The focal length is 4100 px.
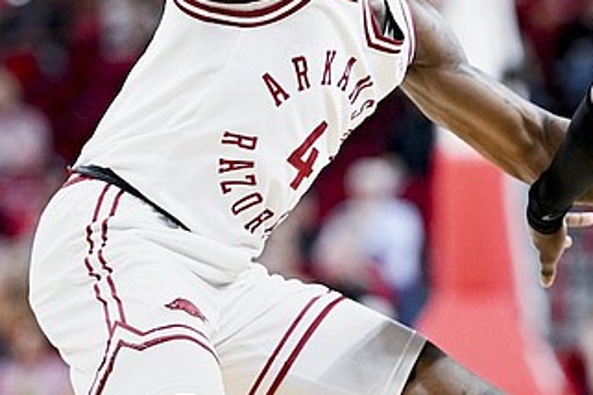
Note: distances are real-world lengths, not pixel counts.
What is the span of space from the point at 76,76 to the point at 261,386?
21519 mm

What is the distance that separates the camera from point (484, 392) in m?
11.0

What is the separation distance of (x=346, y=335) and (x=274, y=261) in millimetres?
14756

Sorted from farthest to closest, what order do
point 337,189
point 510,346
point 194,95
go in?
point 337,189
point 510,346
point 194,95

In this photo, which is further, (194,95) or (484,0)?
(484,0)

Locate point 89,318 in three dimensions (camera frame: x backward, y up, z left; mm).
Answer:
(-10348, -305, 521)

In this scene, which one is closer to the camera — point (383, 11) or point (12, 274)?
point (383, 11)

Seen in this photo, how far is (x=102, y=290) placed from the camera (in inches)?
406

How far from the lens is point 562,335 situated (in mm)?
28387

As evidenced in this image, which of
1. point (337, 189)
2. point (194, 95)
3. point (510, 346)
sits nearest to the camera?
point (194, 95)

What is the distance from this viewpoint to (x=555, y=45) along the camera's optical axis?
3063 centimetres

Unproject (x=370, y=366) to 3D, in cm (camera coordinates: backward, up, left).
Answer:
(-1085, -45, -20)

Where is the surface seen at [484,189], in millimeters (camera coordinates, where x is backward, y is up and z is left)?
(-23400, 47, -1075)

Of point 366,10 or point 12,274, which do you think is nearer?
point 366,10

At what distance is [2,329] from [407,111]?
16.5ft

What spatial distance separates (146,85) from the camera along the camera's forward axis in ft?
35.4

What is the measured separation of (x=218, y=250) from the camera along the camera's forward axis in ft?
34.9

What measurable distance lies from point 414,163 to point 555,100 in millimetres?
1109

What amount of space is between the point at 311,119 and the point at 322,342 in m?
0.61

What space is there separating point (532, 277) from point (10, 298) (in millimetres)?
3496

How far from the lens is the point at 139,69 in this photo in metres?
10.9

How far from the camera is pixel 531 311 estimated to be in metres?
24.8

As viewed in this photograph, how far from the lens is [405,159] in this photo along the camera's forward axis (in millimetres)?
29479
